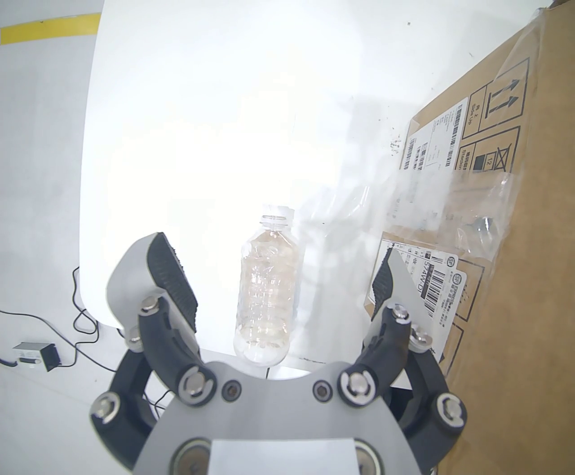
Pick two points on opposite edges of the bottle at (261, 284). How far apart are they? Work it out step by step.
Actual size: about 6.9 cm
Edges: (240, 283), (294, 288)
Size in the image = sqrt((294 - 240)^2 + (288 - 283)^2) = 54 px
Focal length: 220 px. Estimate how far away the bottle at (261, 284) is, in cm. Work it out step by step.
Depth = focal length * actual size / size in the image = 220 * 6.9 / 54 = 28.1 cm
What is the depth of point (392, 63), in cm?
23.3
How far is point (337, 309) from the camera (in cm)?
28.7
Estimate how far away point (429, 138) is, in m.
0.195
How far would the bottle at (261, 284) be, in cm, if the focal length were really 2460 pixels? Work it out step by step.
Depth = focal length * actual size / size in the image = 2460 * 6.9 / 54 = 314.3 cm
